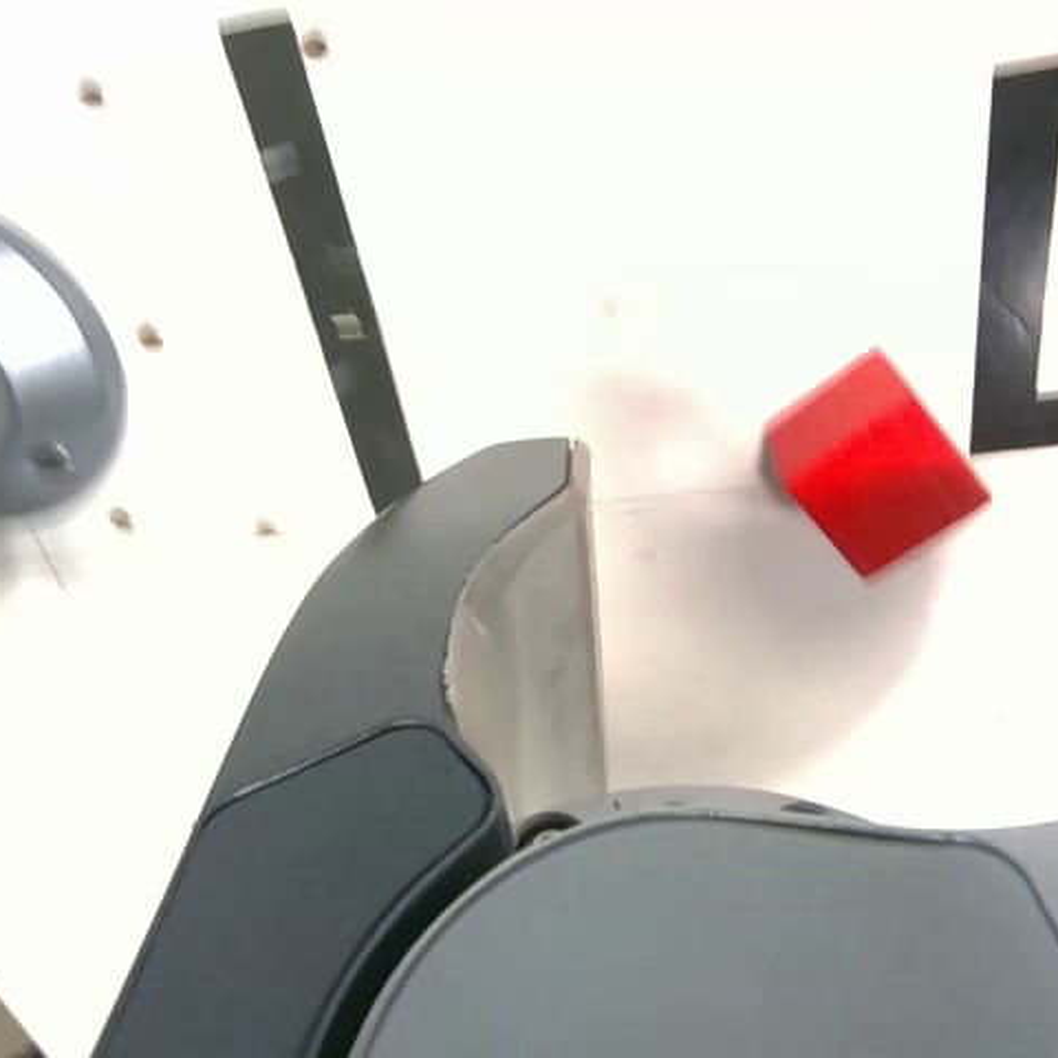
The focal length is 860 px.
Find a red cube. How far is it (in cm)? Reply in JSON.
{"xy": [876, 459], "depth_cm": 22.4}
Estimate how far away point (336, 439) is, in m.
0.274
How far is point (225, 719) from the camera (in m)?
0.339
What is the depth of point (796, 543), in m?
0.280
